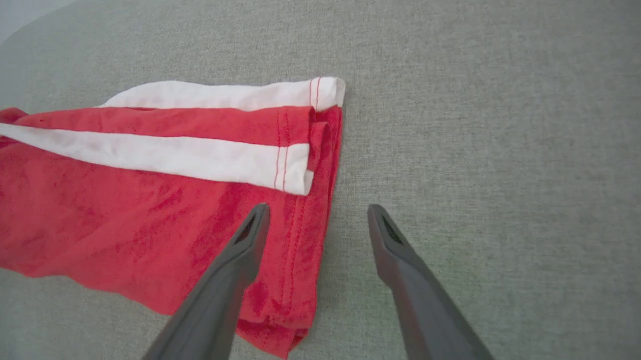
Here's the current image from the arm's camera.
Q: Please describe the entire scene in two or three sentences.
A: A folded red cloth item with white bands and visible stitching rests on the left side of a grey, textured surface. Two dark grey gripper fingers reach in from the bottom edge, one of them in front of the cloth. The right side of the surface is otherwise empty.
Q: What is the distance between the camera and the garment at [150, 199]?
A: 6.3 inches
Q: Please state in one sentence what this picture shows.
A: The picture shows a piece of red fabric with white bands lying on a grey surface, with two gripper fingers extending into view from below.
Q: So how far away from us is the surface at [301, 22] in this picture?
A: 7.5 inches
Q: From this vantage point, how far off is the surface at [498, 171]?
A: 5.0 inches
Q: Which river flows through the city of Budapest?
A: The Danube flows through Budapest.
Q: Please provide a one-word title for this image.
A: Fabric
